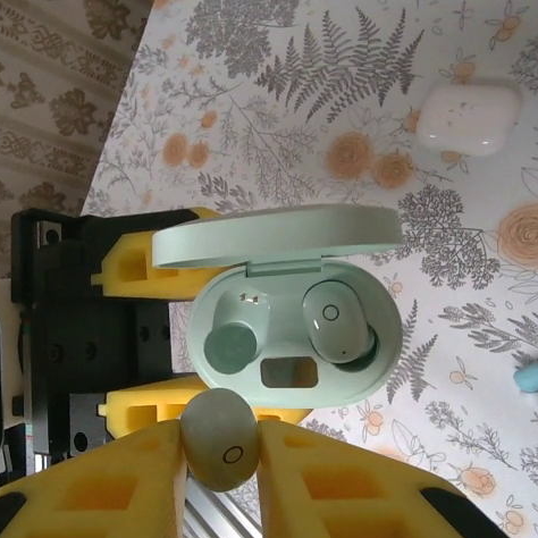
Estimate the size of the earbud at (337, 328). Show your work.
Real span ~ 2.1 cm
Opposite edges: (320, 284), (351, 361)
Apparent span = sqrt((351 - 320)**2 + (361 - 284)**2) = 83 px
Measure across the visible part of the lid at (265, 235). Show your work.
Real span ~ 5.5 cm
Opposite edges: (152, 244), (400, 226)
Apparent span = sqrt((400 - 152)**2 + (244 - 226)**2) = 249 px
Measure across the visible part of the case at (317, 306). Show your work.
Real span ~ 5.6 cm
Opposite edges: (189, 316), (393, 301)
Apparent span = sqrt((393 - 189)**2 + (316 - 301)**2) = 205 px
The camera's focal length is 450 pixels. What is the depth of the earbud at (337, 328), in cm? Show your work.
Distance = focal length * real span / apparent span = 450 * 2.1 / 83 = 11.4 cm
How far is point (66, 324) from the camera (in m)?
0.153
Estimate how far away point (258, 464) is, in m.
0.084
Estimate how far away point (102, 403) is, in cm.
13.7
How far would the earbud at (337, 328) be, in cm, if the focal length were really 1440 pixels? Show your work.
Distance = focal length * real span / apparent span = 1440 * 2.1 / 83 = 36.4 cm
